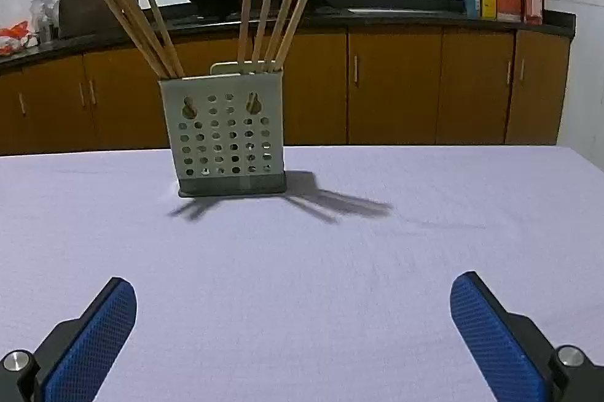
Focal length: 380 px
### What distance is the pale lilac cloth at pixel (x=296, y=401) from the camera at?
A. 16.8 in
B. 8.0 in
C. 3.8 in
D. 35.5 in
B

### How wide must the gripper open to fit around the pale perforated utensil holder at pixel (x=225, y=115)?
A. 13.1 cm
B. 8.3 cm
A

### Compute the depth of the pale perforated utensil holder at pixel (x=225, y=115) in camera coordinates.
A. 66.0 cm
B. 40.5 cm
B

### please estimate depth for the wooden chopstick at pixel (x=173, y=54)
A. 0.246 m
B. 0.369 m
B

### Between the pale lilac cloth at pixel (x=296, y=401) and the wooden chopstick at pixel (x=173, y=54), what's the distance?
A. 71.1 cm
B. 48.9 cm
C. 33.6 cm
C

